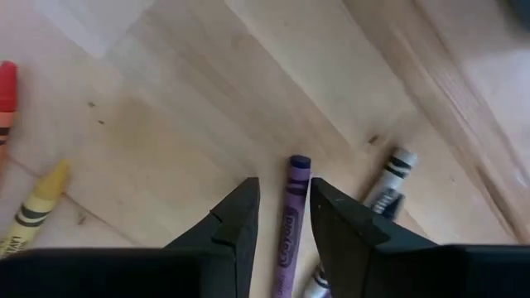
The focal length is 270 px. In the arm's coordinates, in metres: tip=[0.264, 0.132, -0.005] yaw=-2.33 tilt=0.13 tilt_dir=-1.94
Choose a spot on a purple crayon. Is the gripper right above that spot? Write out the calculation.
Purple crayon: at (292, 212)
Spot straight below the gripper: (289, 193)
Gap right in the picture ~ 0.002 m
Gap up in the picture ~ -0.008 m
Picture right, in the arm's axes = (cos(yaw), sin(yaw)) = (cos(-2.33), sin(-2.33)) = (-0.688, -0.725)
Picture up, in the arm's axes = (-sin(yaw), cos(yaw)) = (0.725, -0.688)
Move = gap right * picture right + gap up * picture up = 0.002 * (-0.688, -0.725) + (-0.008) * (0.725, -0.688) = (-0.007, 0.004) m
New position = tip + move = (0.264, 0.132) + (-0.007, 0.004) = (0.257, 0.136) m
Distance to move = sqrt((-0.007)**2 + 0.004**2) = 0.008 m
Lined up (within 0.02 m)? 0.008 < 0.02, so yes
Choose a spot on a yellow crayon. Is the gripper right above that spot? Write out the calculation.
Yellow crayon: at (35, 203)
Spot straight below the gripper: (289, 193)
Gap right in the picture ~ -0.090 m
Gap up in the picture ~ 0.006 m, after correcting for the viewing angle (in raw pixels, the point is below the landing spot)
Picture right, in the arm's axes = (cos(yaw), sin(yaw)) = (cos(-2.33), sin(-2.33)) = (-0.688, -0.725)
Picture up, in the arm's axes = (-sin(yaw), cos(yaw)) = (0.725, -0.688)
Move = gap right * picture right + gap up * picture up = -0.090 * (-0.688, -0.725) + 0.006 * (0.725, -0.688) = (0.066, 0.061) m
New position = tip + move = (0.264, 0.132) + (0.066, 0.061) = (0.330, 0.193) m
Distance to move = sqrt(0.066**2 + 0.061**2) = 0.090 m
Lined up (within 0.02 m)? 0.090 >= 0.02, so no
